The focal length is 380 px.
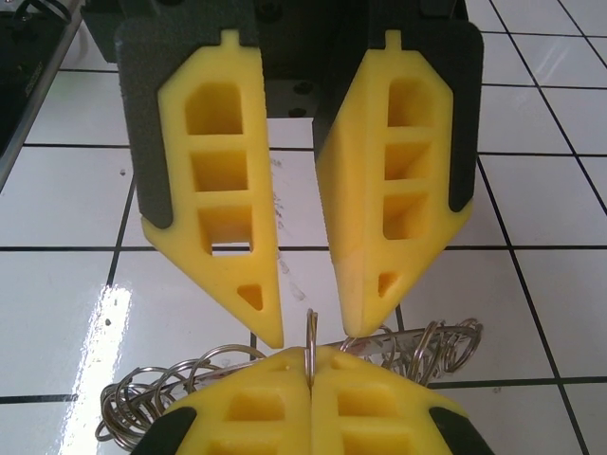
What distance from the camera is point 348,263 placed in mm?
94

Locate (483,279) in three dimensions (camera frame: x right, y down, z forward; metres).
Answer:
(0.135, 0.036, 0.280)

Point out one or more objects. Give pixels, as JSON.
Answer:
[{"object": "keyring", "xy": [312, 327]}]

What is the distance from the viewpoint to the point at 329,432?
57mm

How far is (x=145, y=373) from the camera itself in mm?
229

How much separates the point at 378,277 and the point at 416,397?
2.7 cm

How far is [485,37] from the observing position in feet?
1.473

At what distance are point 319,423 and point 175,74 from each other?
2.61 inches

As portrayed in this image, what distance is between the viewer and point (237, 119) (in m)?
0.080

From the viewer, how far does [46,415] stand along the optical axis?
0.214m

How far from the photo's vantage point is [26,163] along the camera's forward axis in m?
0.304

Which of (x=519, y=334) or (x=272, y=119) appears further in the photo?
(x=272, y=119)

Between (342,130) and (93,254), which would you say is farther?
(93,254)

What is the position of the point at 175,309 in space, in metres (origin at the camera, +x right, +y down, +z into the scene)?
(-0.086, 0.052, 0.251)

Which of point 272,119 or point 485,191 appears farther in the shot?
point 272,119

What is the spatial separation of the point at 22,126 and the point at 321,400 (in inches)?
14.81

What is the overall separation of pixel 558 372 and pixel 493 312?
0.174ft

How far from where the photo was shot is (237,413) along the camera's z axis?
0.071 m
